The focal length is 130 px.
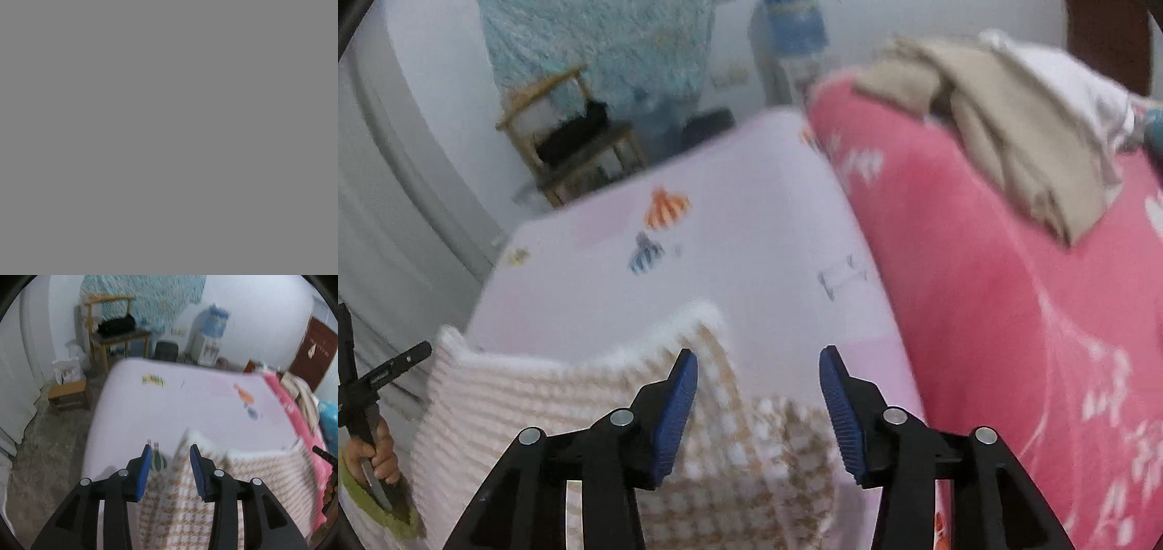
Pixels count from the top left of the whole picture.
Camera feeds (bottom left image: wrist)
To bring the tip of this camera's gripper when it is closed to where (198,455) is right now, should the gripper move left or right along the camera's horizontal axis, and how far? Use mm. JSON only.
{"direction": "right", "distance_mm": 23}

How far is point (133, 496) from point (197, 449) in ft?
0.203

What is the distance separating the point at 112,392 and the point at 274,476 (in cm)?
39.2

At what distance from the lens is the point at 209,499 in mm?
62

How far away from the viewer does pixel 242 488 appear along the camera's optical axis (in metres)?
0.064

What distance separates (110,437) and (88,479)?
14.1cm

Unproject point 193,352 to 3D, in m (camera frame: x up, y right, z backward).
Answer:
(0.833, 0.312, -1.494)

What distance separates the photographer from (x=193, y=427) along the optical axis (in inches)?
9.64

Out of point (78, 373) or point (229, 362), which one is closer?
point (78, 373)

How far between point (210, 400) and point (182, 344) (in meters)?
1.448

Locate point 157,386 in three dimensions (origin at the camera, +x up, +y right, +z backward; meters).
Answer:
(0.074, -0.027, -0.301)

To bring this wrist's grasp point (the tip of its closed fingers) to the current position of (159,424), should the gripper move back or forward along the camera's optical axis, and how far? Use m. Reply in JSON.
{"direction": "forward", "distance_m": 0.104}

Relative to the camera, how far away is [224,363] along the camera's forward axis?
1.615 m

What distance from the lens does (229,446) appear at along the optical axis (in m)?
0.224

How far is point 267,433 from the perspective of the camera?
272 millimetres

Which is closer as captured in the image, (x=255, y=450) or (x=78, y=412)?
(x=255, y=450)

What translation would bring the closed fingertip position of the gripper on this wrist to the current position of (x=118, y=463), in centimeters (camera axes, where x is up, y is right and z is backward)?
(-3.3, -7.4, -4.5)

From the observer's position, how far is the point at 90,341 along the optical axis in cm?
80.6

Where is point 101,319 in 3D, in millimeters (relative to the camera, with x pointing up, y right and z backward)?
(1007, -701, -916)

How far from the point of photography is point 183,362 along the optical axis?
149.1cm

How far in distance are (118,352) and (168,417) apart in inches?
58.09

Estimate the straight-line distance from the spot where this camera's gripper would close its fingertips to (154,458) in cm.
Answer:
6.8

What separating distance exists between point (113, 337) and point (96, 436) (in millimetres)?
792

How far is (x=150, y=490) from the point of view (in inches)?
6.14

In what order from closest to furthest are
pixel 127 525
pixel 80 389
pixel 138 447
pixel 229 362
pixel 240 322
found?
pixel 127 525
pixel 138 447
pixel 80 389
pixel 240 322
pixel 229 362

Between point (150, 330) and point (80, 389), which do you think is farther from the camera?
point (150, 330)

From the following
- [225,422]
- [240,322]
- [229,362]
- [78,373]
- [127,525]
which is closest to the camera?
[127,525]
